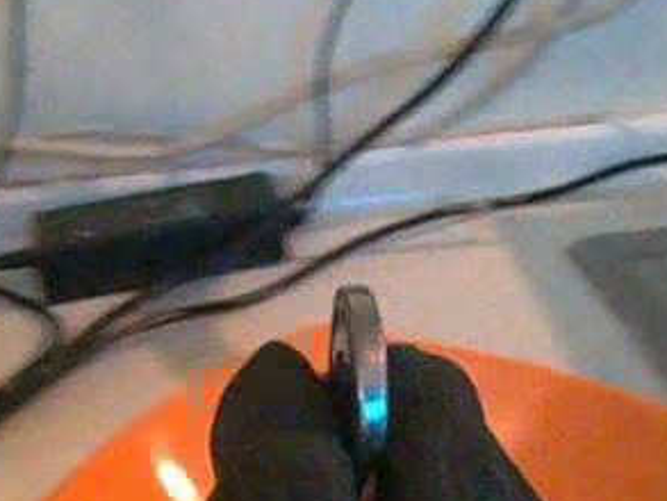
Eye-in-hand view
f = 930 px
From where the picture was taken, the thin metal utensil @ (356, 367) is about 84 mm away.
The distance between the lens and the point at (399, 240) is 513 mm.
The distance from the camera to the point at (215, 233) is 484 mm.
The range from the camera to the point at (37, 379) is 403 mm.
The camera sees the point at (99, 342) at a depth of 434 mm.
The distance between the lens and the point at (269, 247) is 495 mm.
